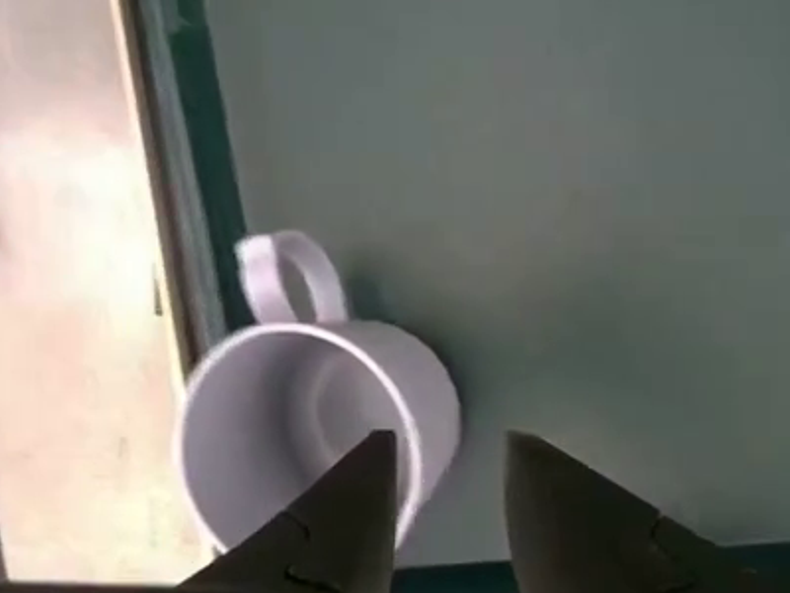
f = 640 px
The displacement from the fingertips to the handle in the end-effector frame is 4.0 cm left, 1.7 cm up and 11.5 cm forward.
